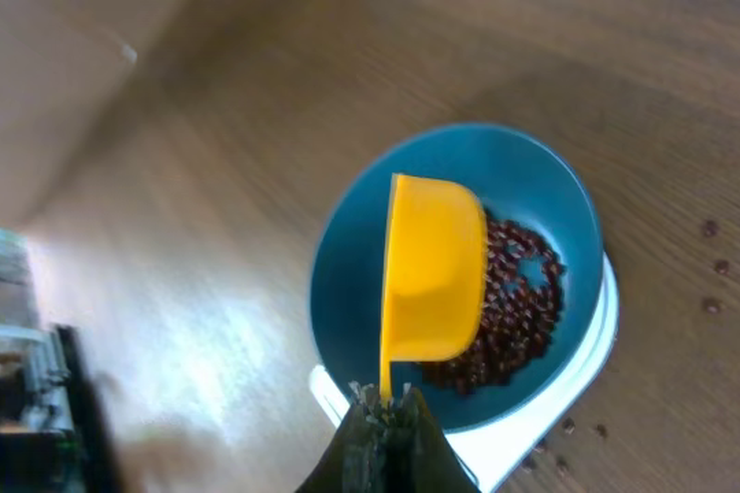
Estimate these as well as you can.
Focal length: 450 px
What would it take, sideways and vertically, for the arm to point at the bowl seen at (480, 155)? A rough figure will do.
49 millimetres right, then 10 millimetres up
Does the white scale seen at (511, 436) appear on the left or right relative to the tool tip?
Right
Suppose you drive the end effector forward by 94 millimetres. Would you still come up short of the bowl?
Yes
